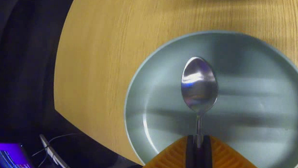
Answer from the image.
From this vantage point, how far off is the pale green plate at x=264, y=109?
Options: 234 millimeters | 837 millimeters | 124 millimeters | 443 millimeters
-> 124 millimeters
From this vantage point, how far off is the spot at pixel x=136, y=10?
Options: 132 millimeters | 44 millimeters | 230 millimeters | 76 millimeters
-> 230 millimeters
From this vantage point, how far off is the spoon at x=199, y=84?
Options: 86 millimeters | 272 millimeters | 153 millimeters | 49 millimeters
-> 153 millimeters
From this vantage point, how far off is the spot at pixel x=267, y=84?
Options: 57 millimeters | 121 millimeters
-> 121 millimeters
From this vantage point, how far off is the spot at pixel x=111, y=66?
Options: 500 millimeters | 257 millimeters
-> 257 millimeters
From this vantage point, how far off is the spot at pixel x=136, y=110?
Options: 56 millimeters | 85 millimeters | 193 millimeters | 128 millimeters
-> 193 millimeters
